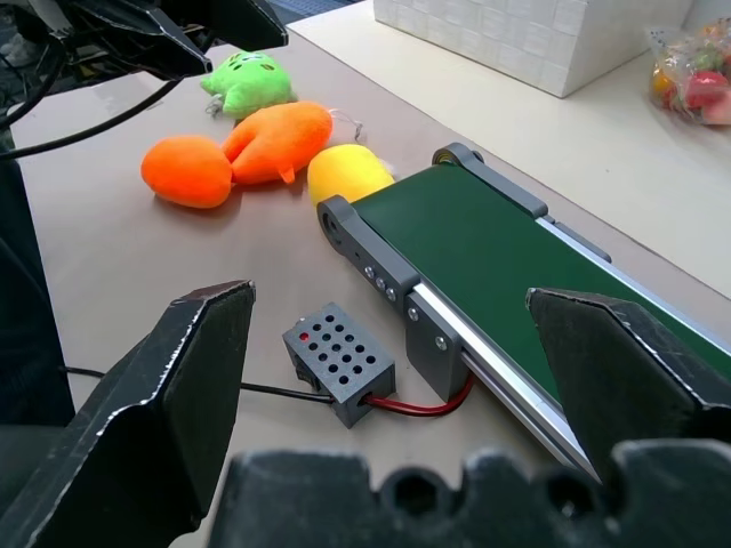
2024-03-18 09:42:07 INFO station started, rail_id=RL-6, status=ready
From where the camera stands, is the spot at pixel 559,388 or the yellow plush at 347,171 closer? the spot at pixel 559,388
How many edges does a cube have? 12 edges
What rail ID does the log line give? RL-6
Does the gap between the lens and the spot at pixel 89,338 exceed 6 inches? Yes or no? yes
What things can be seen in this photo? There are green, orange and yellow plush toys, a small conveyor belt, a grey box with holes, cables, a white textured box, a clear bag of colourful items and black gripper parts.
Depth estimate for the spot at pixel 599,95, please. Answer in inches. 19.7 inches
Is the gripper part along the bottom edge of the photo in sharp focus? No, the part along the bottom edge looks blurry.
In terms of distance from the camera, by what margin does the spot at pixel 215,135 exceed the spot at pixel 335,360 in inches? 9.1 inches
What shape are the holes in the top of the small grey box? Round
